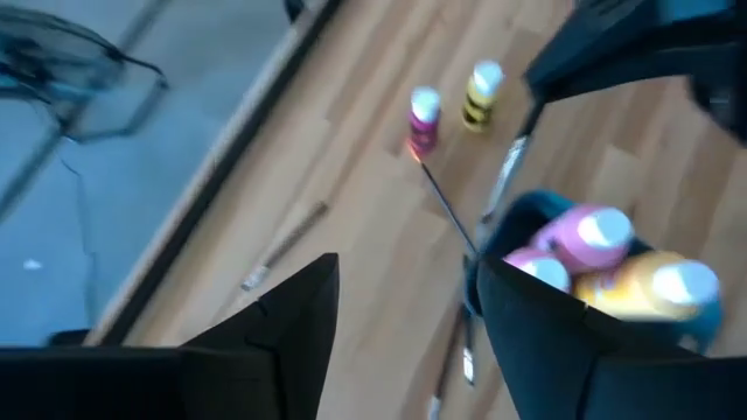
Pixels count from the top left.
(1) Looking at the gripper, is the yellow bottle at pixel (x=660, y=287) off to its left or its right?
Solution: right
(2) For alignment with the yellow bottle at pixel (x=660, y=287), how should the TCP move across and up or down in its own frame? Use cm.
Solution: right 19.7, down 8.9
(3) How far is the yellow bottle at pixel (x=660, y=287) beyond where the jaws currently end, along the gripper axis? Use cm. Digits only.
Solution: 14.3
